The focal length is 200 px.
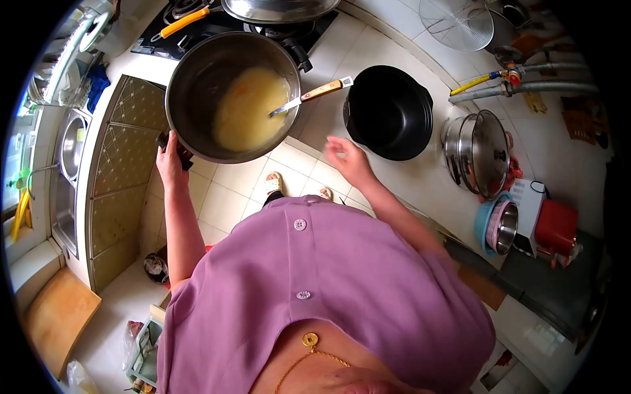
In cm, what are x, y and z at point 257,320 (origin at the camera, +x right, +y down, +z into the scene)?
(-5.4, 11.0, 17.1)

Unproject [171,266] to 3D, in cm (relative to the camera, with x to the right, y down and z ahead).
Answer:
(-28.5, 11.8, 32.2)

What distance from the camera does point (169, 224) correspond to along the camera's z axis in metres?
0.32

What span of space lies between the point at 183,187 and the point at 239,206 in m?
0.97

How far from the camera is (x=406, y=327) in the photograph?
154mm

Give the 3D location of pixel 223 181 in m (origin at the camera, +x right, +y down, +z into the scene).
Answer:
(-0.570, -0.174, 1.196)

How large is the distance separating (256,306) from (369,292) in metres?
0.12

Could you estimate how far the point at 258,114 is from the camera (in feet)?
1.60

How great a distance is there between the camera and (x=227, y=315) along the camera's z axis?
0.567ft

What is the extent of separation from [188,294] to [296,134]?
475 millimetres

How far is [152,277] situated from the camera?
1.02 m

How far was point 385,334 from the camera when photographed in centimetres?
15.4

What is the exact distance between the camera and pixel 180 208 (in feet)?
1.07

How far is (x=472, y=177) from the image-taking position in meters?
0.47

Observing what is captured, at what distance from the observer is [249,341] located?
0.490 feet

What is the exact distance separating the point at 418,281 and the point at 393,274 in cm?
3.0

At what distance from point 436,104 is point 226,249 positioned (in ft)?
2.80
